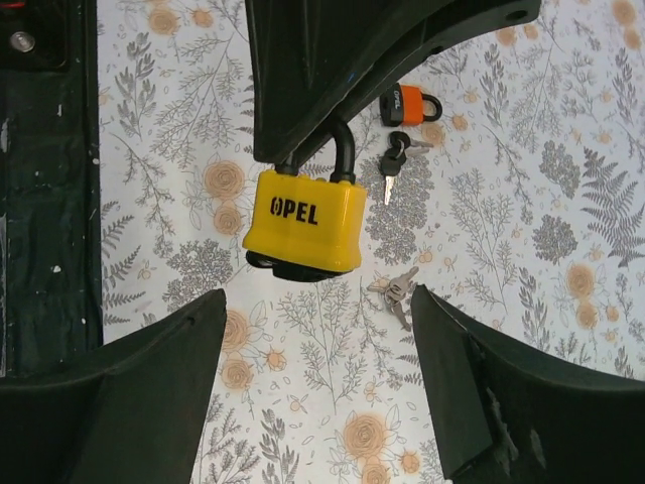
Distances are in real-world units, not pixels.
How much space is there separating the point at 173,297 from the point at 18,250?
139mm

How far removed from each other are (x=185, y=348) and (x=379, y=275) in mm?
322

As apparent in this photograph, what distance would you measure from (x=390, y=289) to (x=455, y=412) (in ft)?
1.022

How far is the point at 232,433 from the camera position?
36.4 centimetres

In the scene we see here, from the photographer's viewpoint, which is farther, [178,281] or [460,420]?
[178,281]

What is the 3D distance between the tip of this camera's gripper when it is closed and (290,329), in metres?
0.248

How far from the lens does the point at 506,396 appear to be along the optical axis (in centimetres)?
7.5

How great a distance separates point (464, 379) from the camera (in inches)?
3.82

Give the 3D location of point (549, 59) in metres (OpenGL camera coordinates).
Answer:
(0.291, 0.239, -0.502)

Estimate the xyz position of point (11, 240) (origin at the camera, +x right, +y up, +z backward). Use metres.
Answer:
(-0.274, 0.005, -0.345)

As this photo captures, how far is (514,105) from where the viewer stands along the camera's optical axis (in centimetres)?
48.0

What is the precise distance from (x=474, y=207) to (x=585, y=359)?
0.221 metres

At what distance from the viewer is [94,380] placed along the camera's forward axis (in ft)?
0.217

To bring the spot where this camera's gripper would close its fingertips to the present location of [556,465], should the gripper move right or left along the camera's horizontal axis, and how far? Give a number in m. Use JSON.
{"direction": "right", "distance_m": 0.039}

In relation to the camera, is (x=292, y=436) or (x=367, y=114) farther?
(x=367, y=114)

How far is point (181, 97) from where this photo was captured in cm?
39.3

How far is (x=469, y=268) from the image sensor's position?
438 mm

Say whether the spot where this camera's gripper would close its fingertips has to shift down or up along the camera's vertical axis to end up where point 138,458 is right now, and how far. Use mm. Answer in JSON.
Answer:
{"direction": "down", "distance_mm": 24}

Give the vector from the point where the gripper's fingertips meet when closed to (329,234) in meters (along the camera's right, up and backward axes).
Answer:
(0.004, 0.024, -0.003)

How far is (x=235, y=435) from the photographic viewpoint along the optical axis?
364 millimetres

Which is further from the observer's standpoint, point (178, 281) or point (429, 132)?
point (429, 132)

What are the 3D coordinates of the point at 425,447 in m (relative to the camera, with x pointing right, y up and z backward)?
(0.105, -0.205, -0.402)

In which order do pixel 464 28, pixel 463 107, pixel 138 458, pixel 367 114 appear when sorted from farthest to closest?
pixel 463 107
pixel 367 114
pixel 464 28
pixel 138 458

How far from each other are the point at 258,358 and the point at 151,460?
0.298m

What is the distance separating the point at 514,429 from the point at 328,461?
355 mm

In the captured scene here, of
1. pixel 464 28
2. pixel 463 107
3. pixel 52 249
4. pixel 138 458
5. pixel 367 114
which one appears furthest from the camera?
pixel 463 107

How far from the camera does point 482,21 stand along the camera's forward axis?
15.0 cm
